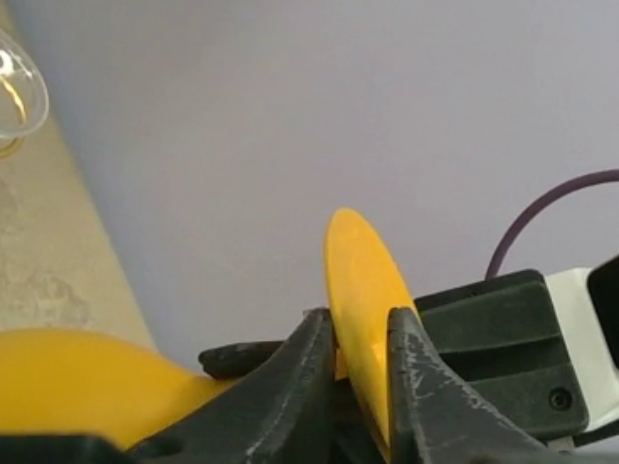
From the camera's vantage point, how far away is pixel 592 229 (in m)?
0.681

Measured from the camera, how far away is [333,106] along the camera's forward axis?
30.41 inches

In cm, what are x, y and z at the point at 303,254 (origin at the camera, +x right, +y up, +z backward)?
(-0.5, -2.7, -80.7)

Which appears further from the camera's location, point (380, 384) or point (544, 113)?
point (544, 113)

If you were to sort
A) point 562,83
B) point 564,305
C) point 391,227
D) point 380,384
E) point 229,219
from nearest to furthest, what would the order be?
point 380,384 < point 564,305 < point 562,83 < point 391,227 < point 229,219

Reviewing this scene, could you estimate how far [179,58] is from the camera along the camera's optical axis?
84.9cm

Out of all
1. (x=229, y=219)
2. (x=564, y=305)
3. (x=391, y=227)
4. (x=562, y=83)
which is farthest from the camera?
(x=229, y=219)

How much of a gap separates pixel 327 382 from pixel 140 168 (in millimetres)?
810

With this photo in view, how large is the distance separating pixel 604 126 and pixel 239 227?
44.9cm

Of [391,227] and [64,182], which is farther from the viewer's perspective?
[64,182]

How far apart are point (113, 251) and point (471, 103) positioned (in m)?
0.481

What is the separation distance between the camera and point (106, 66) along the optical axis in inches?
35.18

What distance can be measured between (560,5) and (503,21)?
0.205 feet

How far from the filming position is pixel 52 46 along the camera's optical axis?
0.924m

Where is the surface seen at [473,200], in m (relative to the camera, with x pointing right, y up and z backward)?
(0.186, 0.035, -0.724)

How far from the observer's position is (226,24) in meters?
0.817

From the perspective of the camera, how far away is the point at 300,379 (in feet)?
0.331

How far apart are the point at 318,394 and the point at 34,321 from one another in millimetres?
681

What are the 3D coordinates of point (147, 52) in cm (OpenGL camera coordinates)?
(-20.6, 23.1, -86.7)

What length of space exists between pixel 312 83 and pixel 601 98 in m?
0.331

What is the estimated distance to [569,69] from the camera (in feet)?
2.194

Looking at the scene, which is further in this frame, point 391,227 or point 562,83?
point 391,227

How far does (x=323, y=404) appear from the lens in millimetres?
113
